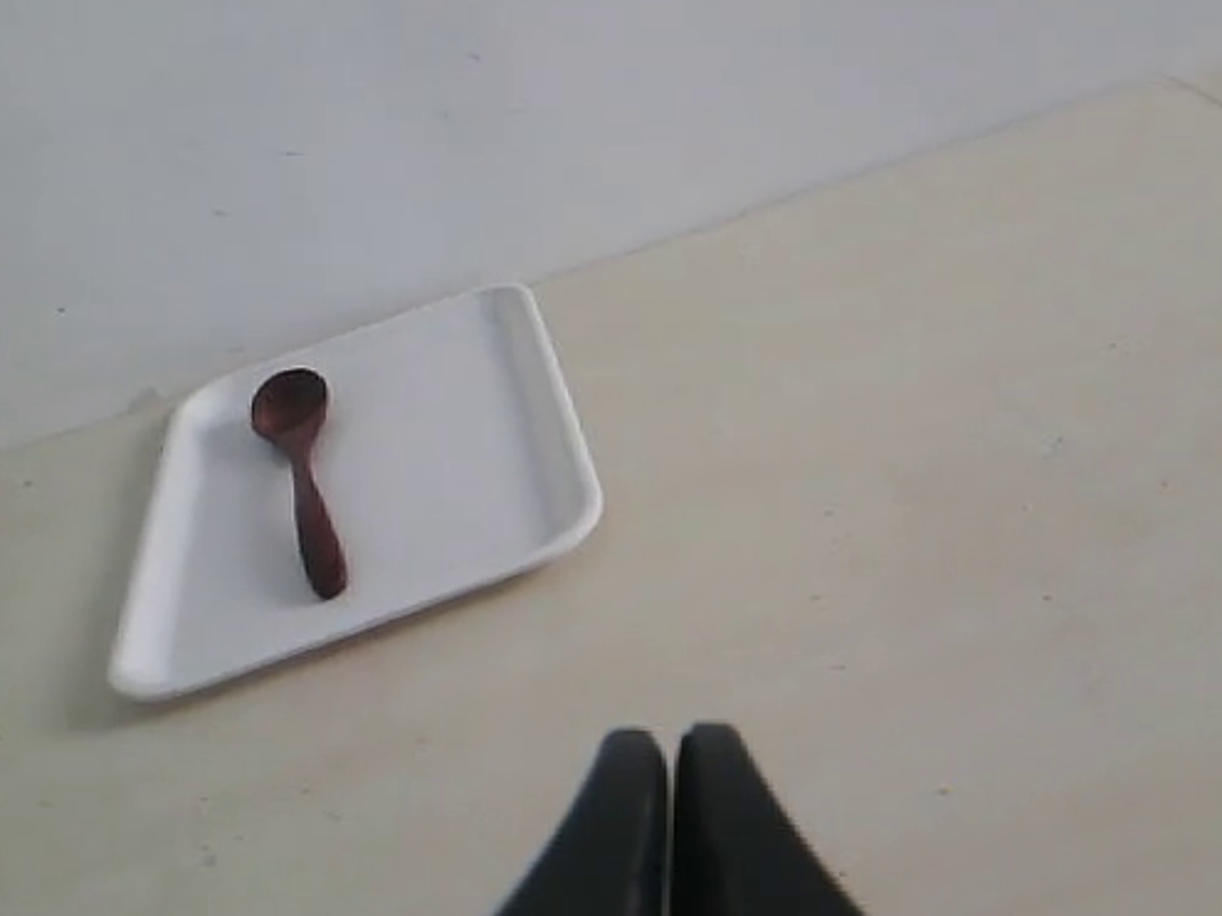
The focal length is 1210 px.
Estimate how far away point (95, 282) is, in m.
0.633
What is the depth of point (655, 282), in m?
0.638
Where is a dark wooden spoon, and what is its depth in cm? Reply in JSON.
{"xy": [290, 406], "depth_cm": 59.7}
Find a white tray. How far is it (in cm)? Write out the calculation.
Location: (453, 465)
Edge pixels: (137, 558), (570, 407)
Span in pixels = sqrt((570 - 137)**2 + (558 - 407)**2) = 459 px
True span ~ 19.6 cm
Distance from the camera = focal length * true span / span in pixels = 1210 * 19.6 / 459 = 51.7 cm
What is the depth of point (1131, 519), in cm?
40.1
